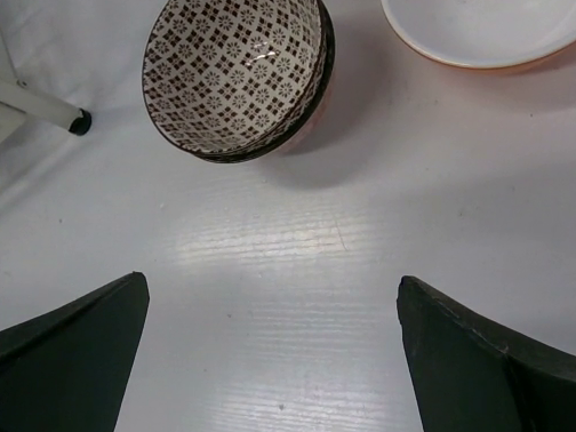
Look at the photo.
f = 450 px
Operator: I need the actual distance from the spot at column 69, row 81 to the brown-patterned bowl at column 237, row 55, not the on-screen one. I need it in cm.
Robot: Around 19.6 centimetres.
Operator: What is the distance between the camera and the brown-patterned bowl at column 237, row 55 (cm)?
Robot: 30.1 centimetres.
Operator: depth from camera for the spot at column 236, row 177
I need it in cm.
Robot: 32.1 centimetres, roughly.
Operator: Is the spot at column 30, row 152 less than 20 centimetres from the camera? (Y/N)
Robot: N
